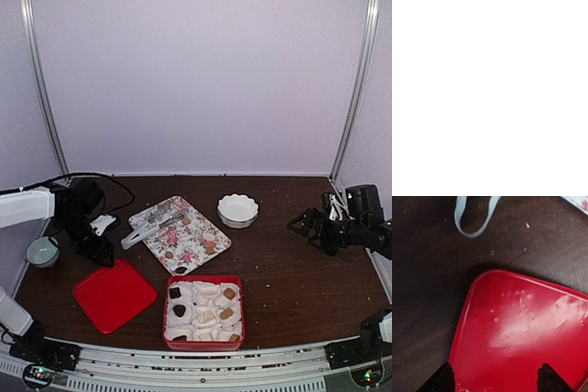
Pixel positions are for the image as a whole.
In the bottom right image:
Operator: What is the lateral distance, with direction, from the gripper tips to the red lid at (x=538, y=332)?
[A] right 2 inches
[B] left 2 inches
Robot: [A] right 2 inches
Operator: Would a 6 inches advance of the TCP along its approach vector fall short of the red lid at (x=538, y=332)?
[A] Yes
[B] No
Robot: [B] No
